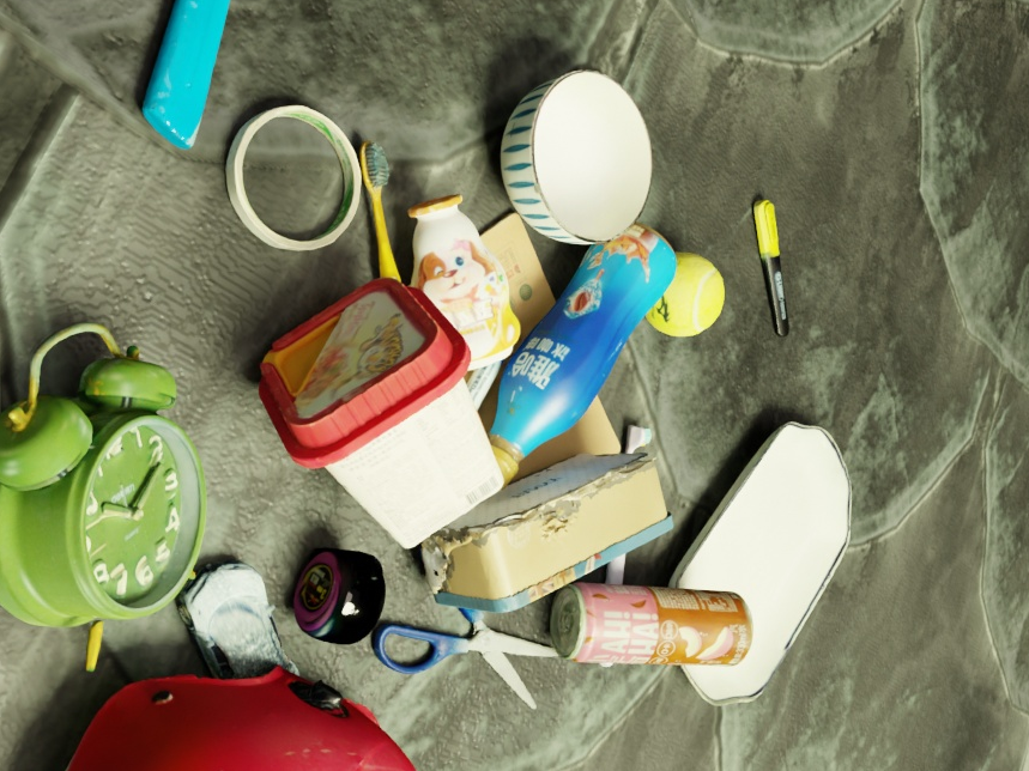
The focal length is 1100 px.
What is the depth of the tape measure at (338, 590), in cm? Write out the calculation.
Edge pixels: (338, 549), (338, 644)
True size ≈ 5.9 cm
Apparent size = 644 - 549 = 95 px
Depth = focal length × true size / apparent size = 1100 × 5.9 / 95 = 68.3 cm
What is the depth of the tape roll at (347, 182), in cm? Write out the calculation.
Edge pixels: (293, 105), (293, 251)
True size ≈ 8.9 cm
Apparent size = 251 - 105 = 146 px
Depth = focal length × true size / apparent size = 1100 × 8.9 / 146 = 67.1 cm
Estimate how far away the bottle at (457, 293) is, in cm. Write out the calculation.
Edge pixels: (415, 206), (505, 358)
True size ≈ 11.4 cm
Apparent size = √((505 - 415)² + (358 - 206)²) = 177 px
Depth = focal length × true size / apparent size = 1100 × 11.4 / 177 = 70.8 cm
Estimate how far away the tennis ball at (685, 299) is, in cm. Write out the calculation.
Edge pixels: (708, 260), (671, 336)
True size ≈ 6.6 cm
Apparent size = √((708 - 671)² + (336 - 260)²) = 85 px
Depth = focal length × true size / apparent size = 1100 × 6.6 / 85 = 85.4 cm
